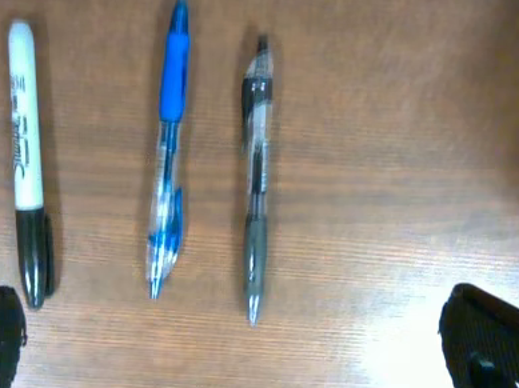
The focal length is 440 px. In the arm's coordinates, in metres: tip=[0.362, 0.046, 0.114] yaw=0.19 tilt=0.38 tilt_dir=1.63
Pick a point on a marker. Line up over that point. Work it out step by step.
Marker: at (32, 220)
Where the gripper would land: (224, 203)
Offset right in the picture ≈ -0.091 m
Offset up in the picture ≈ -0.006 m
Picture right, in the arm's axes = (cos(yaw), sin(yaw)) = (cos(0.19), sin(0.19)) = (0.982, 0.189)
Picture up, in the arm's axes = (-sin(yaw), cos(yaw)) = (-0.189, 0.982)
Move = offset right · picture right + offset up · picture up = -0.091 · (0.982, 0.189) + (-0.006) · (-0.189, 0.982) = (-0.088, -0.023) m
Goal = tip + move = (0.362, 0.046) + (-0.088, -0.023) = (0.274, 0.023) m
Length of the move = √((-0.088)² + (-0.023)²) = 0.091 m
Already lined up (within 0.02 m)? 0.091 ≥ 0.02, so no
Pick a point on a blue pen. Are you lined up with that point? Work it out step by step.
Blue pen: at (166, 208)
Where the gripper would land: (224, 203)
Offset right in the picture ≈ -0.029 m
Offset up in the picture ≈ -0.002 m
Picture right, in the arm's axes = (cos(yaw), sin(yaw)) = (cos(0.19), sin(0.19)) = (0.982, 0.189)
Picture up, in the arm's axes = (-sin(yaw), cos(yaw)) = (-0.189, 0.982)
Move = offset right · picture right + offset up · picture up = -0.029 · (0.982, 0.189) + (-0.002) · (-0.189, 0.982) = (-0.028, -0.007) m
Goal = tip + move = (0.362, 0.046) + (-0.028, -0.007) = (0.334, 0.039) m
Length of the move = √((-0.028)² + (-0.007)²) = 0.029 m
Lined up (within 0.02 m)? 0.029 ≥ 0.02, so no
